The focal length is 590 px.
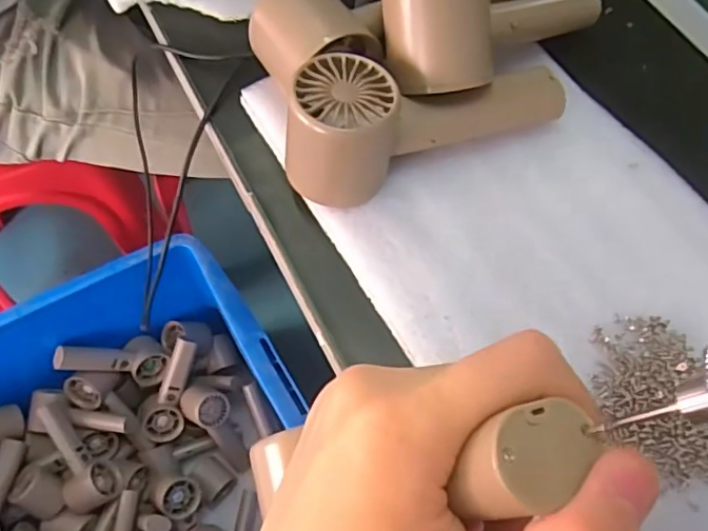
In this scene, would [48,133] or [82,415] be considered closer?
[48,133]

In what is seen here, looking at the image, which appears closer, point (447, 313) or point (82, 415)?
point (447, 313)

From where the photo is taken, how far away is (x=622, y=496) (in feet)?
0.425

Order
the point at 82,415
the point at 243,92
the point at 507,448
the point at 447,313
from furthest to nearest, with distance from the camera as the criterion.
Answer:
1. the point at 82,415
2. the point at 243,92
3. the point at 447,313
4. the point at 507,448

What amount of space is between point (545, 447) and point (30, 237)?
3.848 ft

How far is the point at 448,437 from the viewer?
13.5cm

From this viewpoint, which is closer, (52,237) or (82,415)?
(82,415)

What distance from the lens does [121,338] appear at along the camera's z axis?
887mm

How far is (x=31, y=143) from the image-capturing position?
65.0 centimetres

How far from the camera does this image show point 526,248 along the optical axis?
0.316 metres

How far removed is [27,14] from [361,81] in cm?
48.0

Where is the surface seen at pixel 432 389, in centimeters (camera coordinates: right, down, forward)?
(1.9, 3.0, 14.0)

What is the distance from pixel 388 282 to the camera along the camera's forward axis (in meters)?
0.310

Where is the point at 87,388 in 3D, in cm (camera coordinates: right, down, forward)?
(-37.6, 17.5, 84.3)

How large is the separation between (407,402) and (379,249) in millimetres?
183

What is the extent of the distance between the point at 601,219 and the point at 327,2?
0.629 ft

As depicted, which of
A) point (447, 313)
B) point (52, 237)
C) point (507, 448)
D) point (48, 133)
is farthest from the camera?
point (52, 237)

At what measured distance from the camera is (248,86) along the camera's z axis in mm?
366

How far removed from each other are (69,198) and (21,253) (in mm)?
377

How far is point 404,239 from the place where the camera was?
1.044 ft

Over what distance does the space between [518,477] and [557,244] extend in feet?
0.687

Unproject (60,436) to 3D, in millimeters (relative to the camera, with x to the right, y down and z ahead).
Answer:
(-397, 233, 805)

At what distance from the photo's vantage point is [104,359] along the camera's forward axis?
2.737ft
